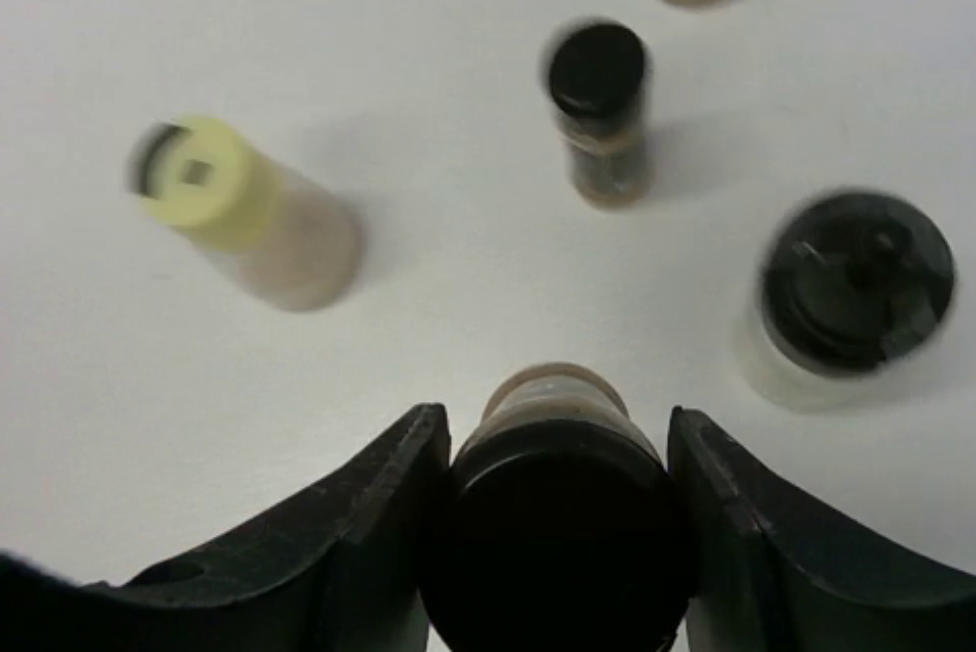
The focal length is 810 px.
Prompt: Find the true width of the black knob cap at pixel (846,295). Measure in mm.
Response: 65 mm

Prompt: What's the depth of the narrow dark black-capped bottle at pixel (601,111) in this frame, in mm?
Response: 301 mm

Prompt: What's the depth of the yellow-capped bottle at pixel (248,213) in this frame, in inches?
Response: 12.3 in

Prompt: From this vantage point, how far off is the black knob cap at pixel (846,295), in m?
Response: 0.263 m

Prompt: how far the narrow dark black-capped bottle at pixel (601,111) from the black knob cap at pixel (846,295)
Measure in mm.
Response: 111 mm

